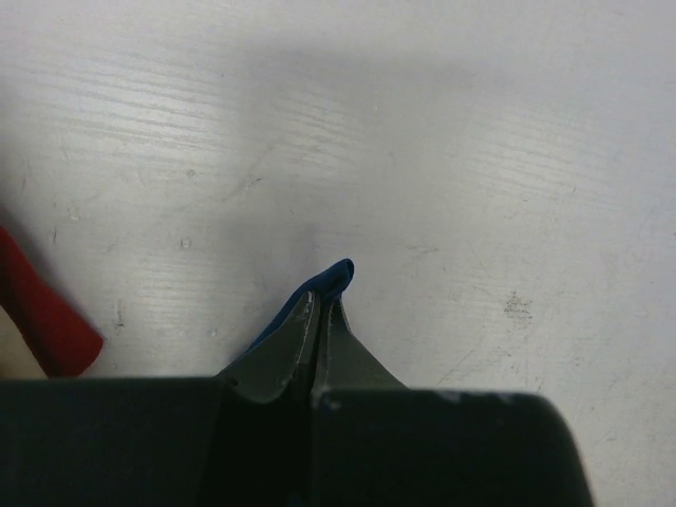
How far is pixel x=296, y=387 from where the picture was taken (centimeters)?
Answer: Roughly 7.3 centimeters.
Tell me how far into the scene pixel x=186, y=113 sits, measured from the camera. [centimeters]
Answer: Roughly 16.0 centimeters from the viewpoint.
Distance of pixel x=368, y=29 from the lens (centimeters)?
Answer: Pixel x=368, y=29 sits about 16.3 centimeters away.
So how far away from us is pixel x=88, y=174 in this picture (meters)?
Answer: Approximately 0.160 meters.
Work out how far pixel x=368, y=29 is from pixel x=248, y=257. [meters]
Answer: My estimate is 0.105 meters.
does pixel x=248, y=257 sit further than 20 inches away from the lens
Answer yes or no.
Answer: no
